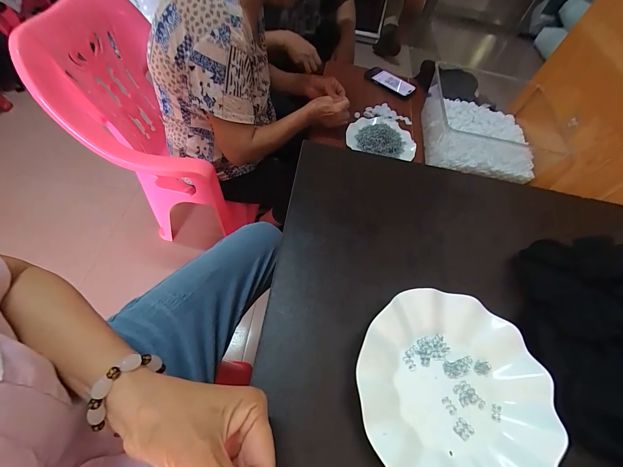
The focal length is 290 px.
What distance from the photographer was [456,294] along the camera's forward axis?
31.7cm

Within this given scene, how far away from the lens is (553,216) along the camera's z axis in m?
0.430

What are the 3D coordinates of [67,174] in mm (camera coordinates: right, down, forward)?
(-1218, -296, 1446)

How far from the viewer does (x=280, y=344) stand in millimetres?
291

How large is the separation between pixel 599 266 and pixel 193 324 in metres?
0.531

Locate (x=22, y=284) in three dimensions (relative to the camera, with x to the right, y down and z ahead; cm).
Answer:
(-27.2, 4.8, 27.3)

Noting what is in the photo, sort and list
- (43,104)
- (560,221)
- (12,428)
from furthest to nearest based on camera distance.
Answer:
(43,104) → (560,221) → (12,428)

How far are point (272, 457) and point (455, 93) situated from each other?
3.690ft

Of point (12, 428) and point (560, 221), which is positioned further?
point (560, 221)

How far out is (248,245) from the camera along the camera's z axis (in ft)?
1.775

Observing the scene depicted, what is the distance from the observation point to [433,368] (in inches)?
11.45

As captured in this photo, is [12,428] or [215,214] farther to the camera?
[215,214]

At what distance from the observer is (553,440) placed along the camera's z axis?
0.835 feet

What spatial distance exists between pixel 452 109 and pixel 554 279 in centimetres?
62.4

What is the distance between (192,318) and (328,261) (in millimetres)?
250

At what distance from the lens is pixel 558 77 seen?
0.721 m

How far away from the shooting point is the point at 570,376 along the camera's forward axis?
0.286 metres

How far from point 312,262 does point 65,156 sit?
1.680m

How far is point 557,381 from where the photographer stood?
0.937 ft

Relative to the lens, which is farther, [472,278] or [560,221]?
[560,221]

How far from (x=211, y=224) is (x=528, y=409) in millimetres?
1018

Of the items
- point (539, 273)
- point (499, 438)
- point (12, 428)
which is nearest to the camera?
point (12, 428)

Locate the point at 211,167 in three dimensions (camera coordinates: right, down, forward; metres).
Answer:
(-0.240, -0.160, 0.698)
